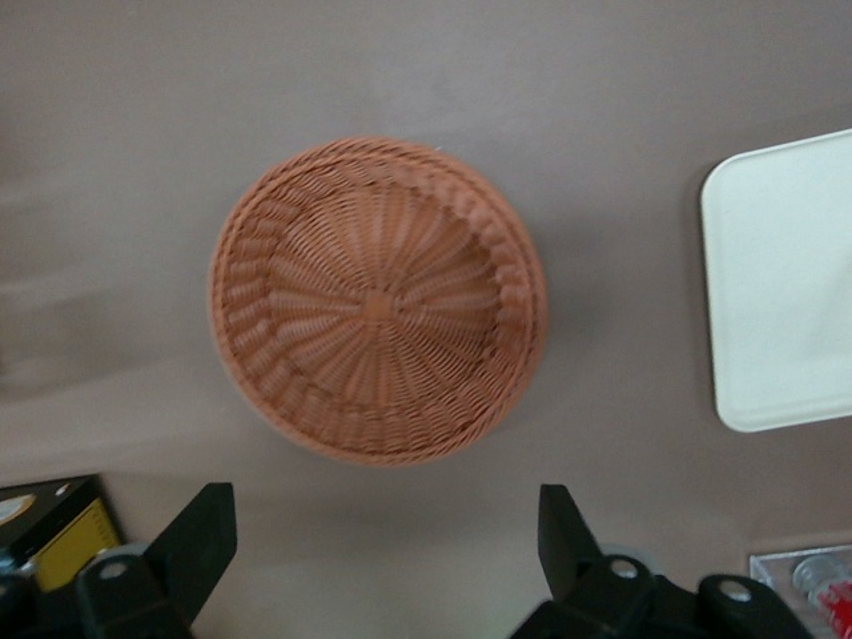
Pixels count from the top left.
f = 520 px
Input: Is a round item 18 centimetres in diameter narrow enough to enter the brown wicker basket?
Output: yes
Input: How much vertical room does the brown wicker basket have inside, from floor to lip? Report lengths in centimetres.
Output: 5 centimetres
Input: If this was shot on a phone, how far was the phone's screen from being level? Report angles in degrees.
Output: 17°
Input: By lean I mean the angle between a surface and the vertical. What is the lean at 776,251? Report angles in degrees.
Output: 90°
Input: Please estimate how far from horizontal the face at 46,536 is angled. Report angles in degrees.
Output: 89°
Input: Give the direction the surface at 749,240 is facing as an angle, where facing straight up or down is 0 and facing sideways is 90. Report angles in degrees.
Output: 1°
